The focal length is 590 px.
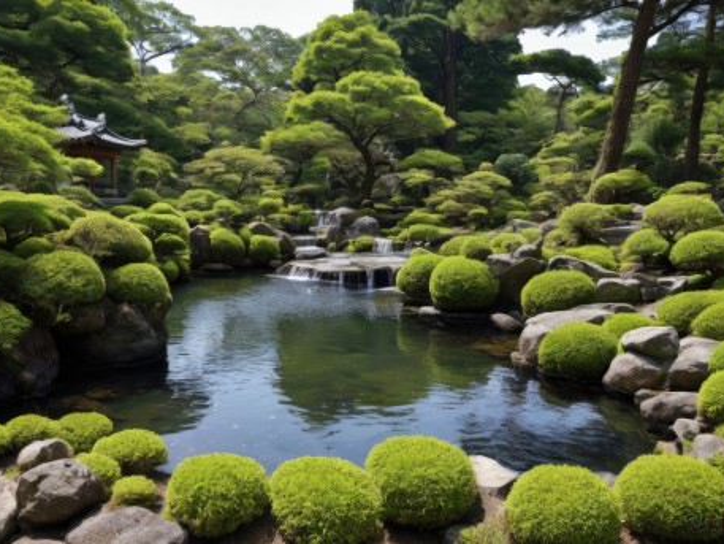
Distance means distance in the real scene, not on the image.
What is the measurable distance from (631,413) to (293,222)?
84.8ft

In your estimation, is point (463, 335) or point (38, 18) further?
point (38, 18)

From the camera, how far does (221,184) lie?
3490cm

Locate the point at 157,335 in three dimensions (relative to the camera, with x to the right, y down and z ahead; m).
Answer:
(-4.43, 1.37, 12.66)

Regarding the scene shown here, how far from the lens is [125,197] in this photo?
104 ft

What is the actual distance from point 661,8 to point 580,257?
36.0 ft

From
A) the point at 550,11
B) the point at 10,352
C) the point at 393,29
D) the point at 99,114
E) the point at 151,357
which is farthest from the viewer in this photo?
the point at 393,29

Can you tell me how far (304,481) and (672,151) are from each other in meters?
27.7

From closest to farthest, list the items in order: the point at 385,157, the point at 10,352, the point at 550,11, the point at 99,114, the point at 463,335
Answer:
the point at 10,352 < the point at 463,335 < the point at 550,11 < the point at 99,114 < the point at 385,157

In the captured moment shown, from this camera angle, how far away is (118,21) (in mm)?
32242

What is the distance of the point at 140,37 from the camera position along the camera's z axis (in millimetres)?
50548

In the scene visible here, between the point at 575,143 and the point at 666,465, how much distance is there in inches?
1066

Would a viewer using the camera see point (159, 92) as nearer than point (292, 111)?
No

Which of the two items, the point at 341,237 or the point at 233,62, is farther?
the point at 233,62

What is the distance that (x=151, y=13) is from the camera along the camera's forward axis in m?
49.1

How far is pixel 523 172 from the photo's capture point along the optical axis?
33.6 meters

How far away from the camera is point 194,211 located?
29.1 meters

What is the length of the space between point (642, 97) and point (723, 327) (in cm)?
2435

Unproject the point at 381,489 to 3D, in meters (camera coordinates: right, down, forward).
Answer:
(0.18, 2.10, 5.68)

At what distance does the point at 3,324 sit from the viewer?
910 centimetres

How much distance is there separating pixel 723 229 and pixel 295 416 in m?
11.6

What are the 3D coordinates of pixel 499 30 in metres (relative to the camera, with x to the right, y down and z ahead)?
(5.37, -9.38, 22.94)

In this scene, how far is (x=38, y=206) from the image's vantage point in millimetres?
11702
